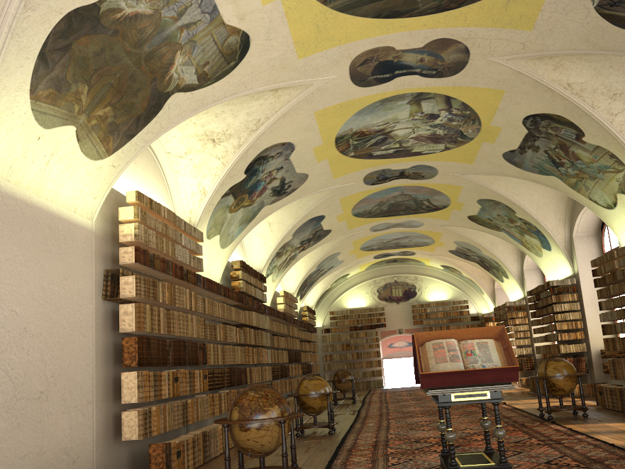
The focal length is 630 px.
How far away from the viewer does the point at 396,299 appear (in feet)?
128

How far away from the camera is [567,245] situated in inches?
843

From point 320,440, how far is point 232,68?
26.7ft

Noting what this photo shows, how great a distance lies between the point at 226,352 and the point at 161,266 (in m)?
4.75

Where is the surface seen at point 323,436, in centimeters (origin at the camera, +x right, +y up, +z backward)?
(25, -474, -1477)

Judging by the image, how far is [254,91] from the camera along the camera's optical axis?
39.5 feet

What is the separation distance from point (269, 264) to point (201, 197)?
8.67m

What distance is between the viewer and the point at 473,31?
11.6 metres

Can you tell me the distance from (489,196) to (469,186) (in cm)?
98

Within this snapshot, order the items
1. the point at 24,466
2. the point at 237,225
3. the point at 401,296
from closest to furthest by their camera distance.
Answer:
the point at 24,466, the point at 237,225, the point at 401,296

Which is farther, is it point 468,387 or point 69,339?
point 69,339

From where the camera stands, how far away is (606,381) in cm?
2019

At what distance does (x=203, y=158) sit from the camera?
14090 millimetres

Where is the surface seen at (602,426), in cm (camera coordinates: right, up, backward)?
(585, -386, -1262)

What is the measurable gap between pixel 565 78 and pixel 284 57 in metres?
5.80

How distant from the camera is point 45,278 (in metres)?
8.57

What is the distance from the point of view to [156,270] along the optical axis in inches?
450

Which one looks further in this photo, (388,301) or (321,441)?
(388,301)

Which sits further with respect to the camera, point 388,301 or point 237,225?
point 388,301

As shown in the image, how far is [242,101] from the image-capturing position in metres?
12.7

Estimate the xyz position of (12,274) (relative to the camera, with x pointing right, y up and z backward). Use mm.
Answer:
(-3716, -492, -7820)

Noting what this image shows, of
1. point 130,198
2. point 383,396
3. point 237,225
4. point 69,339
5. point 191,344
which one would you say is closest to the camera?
point 69,339

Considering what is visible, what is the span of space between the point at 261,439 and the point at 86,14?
589 centimetres
